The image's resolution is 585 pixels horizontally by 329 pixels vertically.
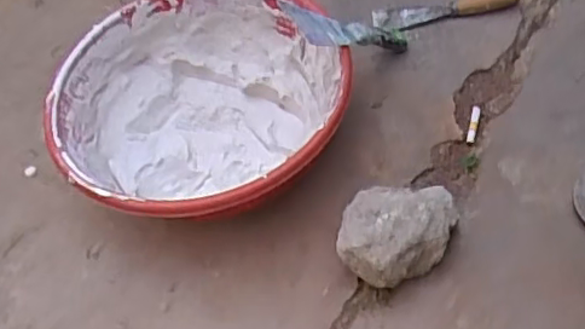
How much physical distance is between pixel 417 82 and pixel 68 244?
1.198ft

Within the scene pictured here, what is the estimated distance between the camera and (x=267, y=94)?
2.381 ft

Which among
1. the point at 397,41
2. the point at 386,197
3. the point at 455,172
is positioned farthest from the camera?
the point at 397,41

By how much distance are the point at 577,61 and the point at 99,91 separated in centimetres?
48.9

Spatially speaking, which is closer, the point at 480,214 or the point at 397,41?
the point at 480,214

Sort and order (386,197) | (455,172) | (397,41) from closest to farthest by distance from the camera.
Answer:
(386,197)
(455,172)
(397,41)

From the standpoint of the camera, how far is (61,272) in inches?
26.74

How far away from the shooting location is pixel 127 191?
0.671 m

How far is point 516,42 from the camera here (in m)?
0.724

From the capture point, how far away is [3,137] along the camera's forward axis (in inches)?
30.73

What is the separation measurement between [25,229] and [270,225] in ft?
0.747

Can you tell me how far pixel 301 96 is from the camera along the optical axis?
2.326 ft

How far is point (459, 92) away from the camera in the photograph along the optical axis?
2.311ft

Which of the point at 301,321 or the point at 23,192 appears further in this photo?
the point at 23,192

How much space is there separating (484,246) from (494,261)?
0.018 m

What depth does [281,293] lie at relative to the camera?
629 mm

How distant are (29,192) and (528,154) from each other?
48.6 cm

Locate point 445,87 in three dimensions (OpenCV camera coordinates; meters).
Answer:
(0.163, -0.081, 0.710)

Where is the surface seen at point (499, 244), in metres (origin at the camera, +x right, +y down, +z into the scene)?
(0.190, 0.075, 0.611)

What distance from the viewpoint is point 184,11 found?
0.731 metres

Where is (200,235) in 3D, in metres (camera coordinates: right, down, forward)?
(-0.079, 0.063, 0.665)

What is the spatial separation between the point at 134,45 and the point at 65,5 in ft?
0.684

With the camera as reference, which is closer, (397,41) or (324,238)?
(324,238)
